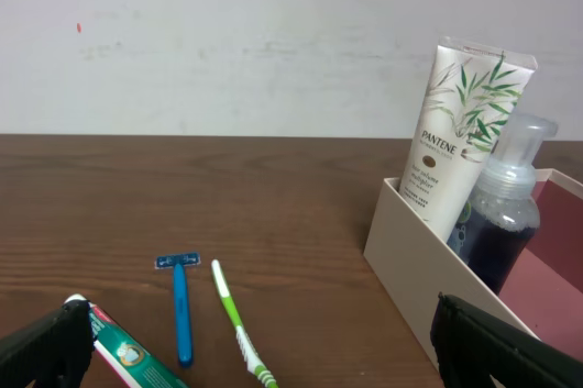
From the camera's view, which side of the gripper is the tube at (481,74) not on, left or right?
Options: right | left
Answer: left
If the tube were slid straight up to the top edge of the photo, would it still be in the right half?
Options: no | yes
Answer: yes
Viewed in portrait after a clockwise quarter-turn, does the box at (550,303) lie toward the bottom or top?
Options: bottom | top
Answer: bottom
